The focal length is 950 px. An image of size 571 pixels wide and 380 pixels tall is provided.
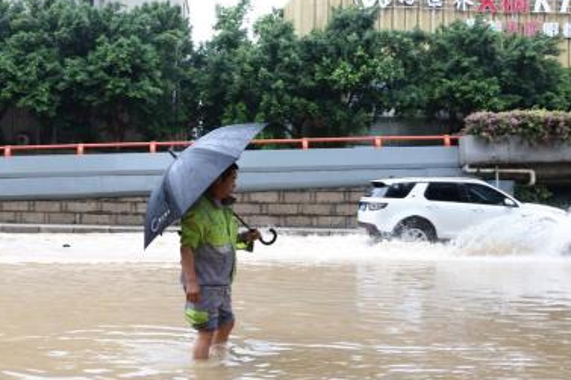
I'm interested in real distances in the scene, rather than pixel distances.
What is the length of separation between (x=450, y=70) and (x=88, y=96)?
11.1 m

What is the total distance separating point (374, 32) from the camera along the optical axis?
29.1 m

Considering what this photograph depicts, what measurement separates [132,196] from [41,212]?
2.40 meters

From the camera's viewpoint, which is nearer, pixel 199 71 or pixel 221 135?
pixel 221 135

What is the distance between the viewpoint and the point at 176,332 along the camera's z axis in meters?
7.83

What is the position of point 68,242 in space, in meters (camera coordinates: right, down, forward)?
(-4.38, 1.07, 19.09)

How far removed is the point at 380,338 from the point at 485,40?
23.4 m

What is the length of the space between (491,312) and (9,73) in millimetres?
21189

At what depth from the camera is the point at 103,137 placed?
3015 centimetres

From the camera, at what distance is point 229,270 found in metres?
6.21

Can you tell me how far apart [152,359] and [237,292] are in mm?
4271

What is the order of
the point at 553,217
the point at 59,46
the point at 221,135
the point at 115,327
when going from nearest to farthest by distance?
the point at 221,135 → the point at 115,327 → the point at 553,217 → the point at 59,46

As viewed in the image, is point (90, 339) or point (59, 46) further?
point (59, 46)

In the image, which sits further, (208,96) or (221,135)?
(208,96)

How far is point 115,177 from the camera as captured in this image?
79.1 feet

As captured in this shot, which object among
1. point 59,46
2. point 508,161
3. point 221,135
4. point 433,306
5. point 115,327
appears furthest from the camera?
point 59,46

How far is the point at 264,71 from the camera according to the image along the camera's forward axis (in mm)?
27899

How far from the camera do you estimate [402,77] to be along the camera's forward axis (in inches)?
1129

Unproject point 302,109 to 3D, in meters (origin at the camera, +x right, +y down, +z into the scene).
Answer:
(0.49, -2.36, 28.07)

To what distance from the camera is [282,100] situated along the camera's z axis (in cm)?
2816

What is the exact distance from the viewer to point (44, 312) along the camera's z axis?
891cm

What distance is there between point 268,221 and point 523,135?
6.46 metres

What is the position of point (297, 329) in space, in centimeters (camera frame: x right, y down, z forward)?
(10, 119, 818)
